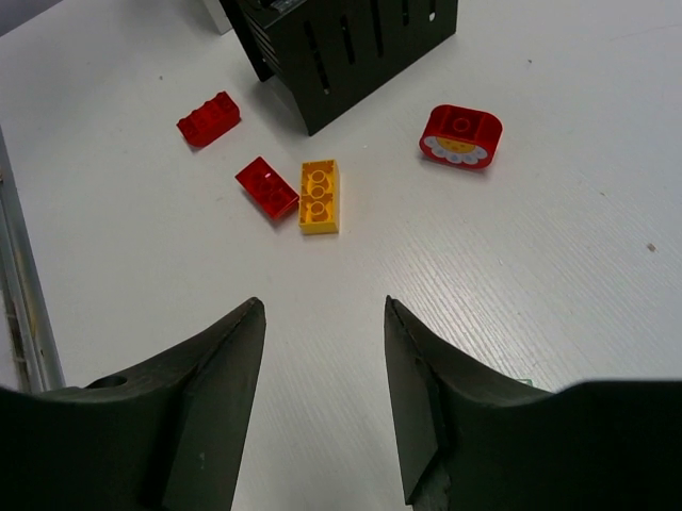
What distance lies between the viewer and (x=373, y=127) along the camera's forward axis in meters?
0.409

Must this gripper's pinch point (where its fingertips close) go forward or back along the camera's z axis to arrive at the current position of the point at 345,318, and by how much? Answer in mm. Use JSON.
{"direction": "forward", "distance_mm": 197}

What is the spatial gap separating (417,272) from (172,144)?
0.302 m

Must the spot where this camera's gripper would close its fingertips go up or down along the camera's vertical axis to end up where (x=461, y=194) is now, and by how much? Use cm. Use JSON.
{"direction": "up", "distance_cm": 7.6}

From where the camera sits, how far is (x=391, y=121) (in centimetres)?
40.7

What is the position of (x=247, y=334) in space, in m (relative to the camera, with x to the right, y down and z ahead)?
(-0.028, 0.022, 0.124)

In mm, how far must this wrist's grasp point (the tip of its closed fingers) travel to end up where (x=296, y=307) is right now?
213

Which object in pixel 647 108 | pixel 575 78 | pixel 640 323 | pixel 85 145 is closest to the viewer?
pixel 640 323

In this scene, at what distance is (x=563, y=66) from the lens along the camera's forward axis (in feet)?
1.285

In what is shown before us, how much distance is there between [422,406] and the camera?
82 mm

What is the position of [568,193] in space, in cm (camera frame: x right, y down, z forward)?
(19.1, -5.8, 34.8)

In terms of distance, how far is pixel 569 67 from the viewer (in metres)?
0.390

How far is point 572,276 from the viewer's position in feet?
1.061

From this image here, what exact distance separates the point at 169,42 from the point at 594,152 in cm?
49.4

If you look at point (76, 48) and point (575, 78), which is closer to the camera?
point (575, 78)

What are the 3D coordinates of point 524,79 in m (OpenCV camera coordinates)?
(0.175, -0.174, 0.395)

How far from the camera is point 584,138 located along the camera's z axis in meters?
0.361

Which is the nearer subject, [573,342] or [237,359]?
[237,359]

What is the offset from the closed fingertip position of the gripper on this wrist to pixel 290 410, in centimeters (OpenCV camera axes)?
(-3.4, 10.1, 18.0)

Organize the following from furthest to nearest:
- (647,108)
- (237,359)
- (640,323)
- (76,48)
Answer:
(76,48) → (647,108) → (640,323) → (237,359)

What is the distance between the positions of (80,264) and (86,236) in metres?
0.031

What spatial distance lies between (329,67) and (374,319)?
0.222 metres

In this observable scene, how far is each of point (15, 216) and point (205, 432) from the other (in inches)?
21.42

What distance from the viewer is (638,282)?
0.312 m

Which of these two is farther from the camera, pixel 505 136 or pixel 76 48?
pixel 76 48

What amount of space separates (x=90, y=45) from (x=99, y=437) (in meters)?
0.657

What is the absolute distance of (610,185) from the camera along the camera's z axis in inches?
13.49
